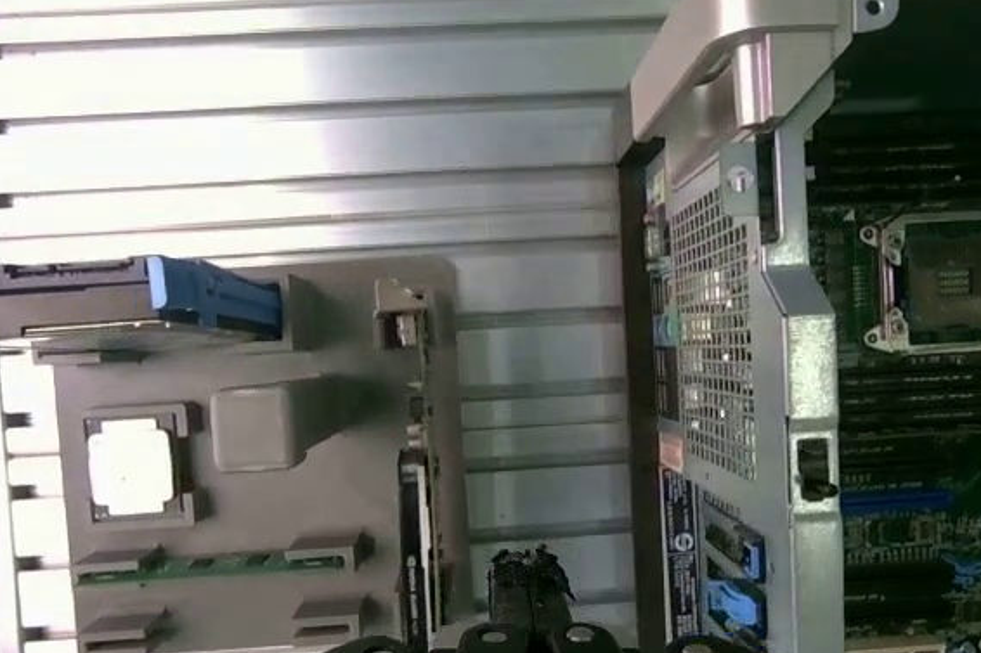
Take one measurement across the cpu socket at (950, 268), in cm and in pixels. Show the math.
True size ~ 7.4 cm
Edges: (949, 214), (954, 352)
Size in pixels = sqrt((954 - 949)**2 + (352 - 214)**2) = 138 px
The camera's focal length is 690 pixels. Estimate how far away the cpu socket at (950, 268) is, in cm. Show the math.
Depth = focal length * true size / size in pixels = 690 * 7.4 / 138 = 37.0 cm
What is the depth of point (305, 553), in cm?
34.8
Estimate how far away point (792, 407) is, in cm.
21.3
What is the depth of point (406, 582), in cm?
30.1
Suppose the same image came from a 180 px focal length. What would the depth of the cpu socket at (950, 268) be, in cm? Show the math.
Depth = focal length * true size / size in pixels = 180 * 7.4 / 138 = 9.7 cm
